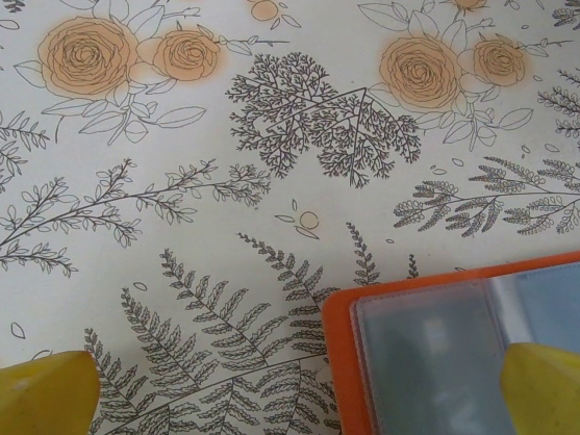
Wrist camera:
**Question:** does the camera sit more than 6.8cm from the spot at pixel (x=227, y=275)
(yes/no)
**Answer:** Yes.

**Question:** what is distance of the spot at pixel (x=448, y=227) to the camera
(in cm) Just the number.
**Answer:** 16.8

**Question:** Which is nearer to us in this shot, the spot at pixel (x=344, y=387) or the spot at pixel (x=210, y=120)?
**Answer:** spot at pixel (x=344, y=387)

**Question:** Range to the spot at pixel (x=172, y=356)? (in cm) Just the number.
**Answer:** 14.3

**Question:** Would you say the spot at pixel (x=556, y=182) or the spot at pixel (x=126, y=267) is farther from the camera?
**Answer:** spot at pixel (x=556, y=182)

